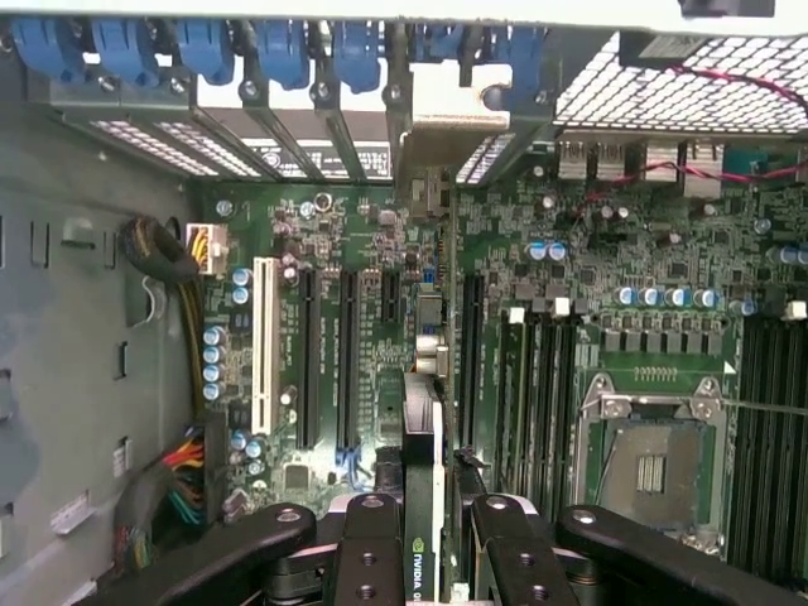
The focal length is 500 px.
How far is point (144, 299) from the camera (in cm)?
20.9
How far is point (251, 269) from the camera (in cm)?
24.9
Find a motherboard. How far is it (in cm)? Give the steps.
Pixel: (601, 306)
Opposite edges: (206, 355), (760, 368)
Apparent size = sqrt((760 - 206)**2 + (368 - 355)**2) = 554 px
True size ~ 27.7 cm
Distance from the camera = focal length * true size / apparent size = 500 * 27.7 / 554 = 25.0 cm
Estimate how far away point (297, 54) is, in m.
0.125
